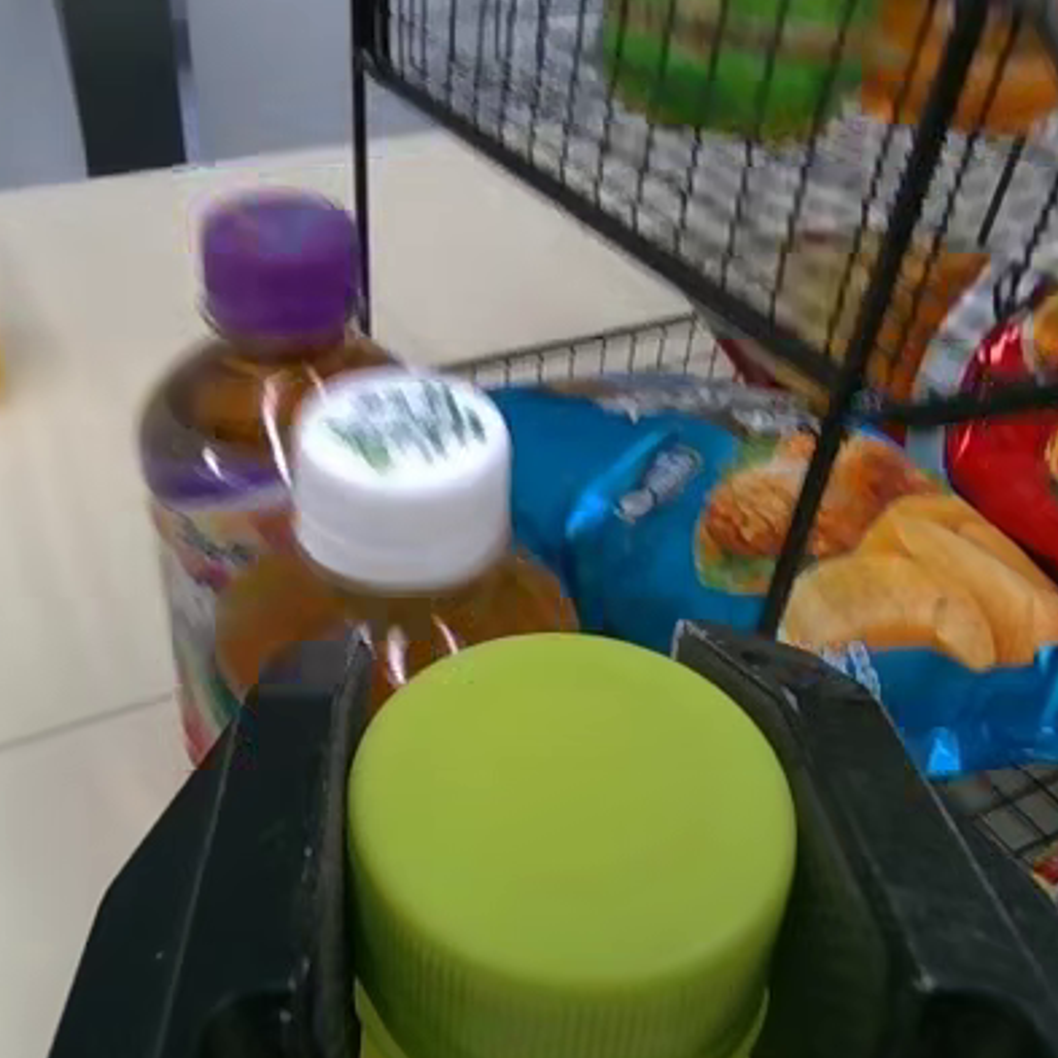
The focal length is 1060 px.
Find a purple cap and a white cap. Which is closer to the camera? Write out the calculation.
Purple cap: at (278, 246), depth ≈ 18.7 cm
White cap: at (397, 448), depth ≈ 14.1 cm
Depths: 14.1 < 18.7
Closer: white cap
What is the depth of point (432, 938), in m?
0.06
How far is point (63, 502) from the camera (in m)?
0.37
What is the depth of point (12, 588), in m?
0.34
